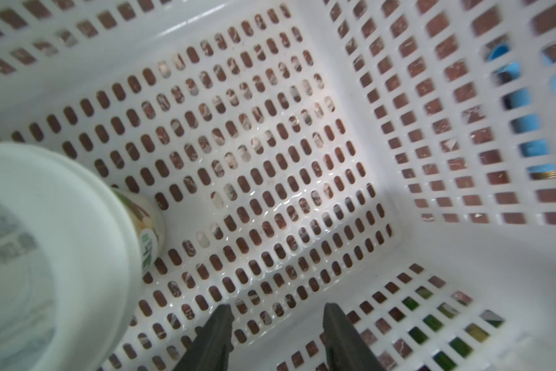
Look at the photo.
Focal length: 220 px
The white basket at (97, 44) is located sixteen centimetres from the end effector's fingertips.
